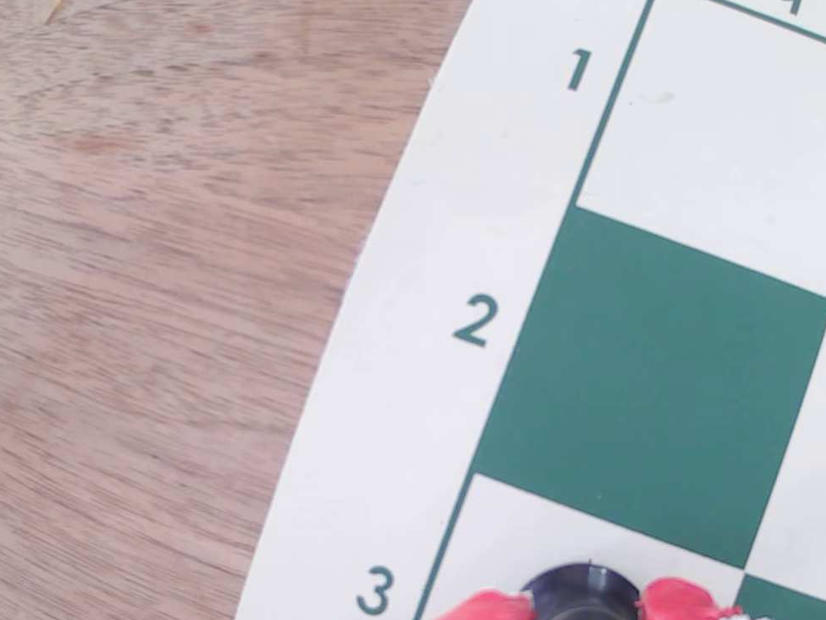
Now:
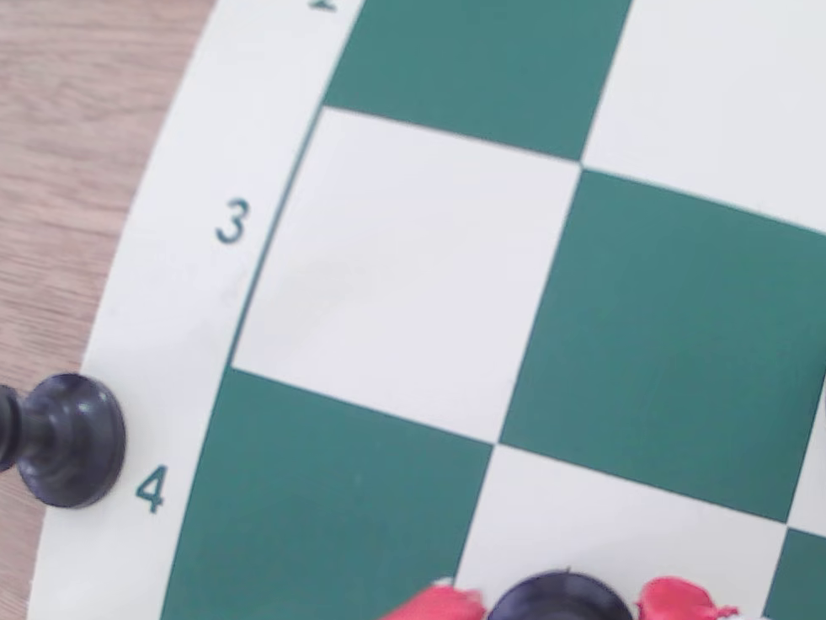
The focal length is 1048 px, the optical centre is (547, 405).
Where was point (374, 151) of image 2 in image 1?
[534, 531]
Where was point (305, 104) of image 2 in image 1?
[456, 462]
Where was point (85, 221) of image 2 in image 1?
[200, 549]
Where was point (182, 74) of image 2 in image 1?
[306, 392]
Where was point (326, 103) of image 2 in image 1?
[480, 465]
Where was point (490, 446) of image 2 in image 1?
out of view
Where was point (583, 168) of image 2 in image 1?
[753, 572]
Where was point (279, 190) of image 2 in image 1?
[428, 561]
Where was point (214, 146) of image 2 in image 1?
[350, 495]
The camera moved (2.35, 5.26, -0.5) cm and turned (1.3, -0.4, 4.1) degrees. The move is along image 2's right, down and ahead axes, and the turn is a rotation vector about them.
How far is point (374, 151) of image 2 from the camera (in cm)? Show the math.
Same point in image 1: (534, 531)
Lens distortion: too large to triangulate
Estimated depth ≈ 13.4 cm
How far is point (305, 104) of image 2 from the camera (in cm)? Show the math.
Same point in image 1: (456, 462)
Lens distortion: too large to triangulate
Estimated depth ≈ 13.5 cm
